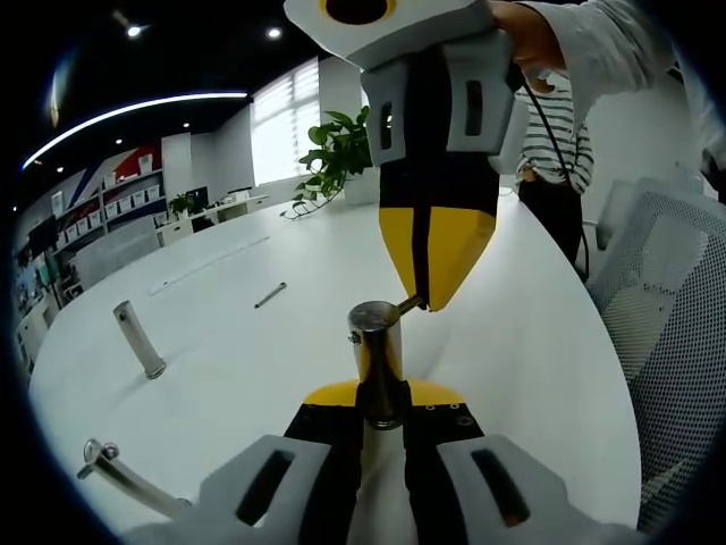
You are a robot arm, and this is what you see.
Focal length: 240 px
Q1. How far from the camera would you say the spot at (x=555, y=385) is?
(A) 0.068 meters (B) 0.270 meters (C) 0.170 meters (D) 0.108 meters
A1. D

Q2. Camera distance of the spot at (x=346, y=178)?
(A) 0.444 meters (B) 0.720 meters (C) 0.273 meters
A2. B

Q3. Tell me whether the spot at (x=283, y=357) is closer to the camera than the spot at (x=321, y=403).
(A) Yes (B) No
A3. B

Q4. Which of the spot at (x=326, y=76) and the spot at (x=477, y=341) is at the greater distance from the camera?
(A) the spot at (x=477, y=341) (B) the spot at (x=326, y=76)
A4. B

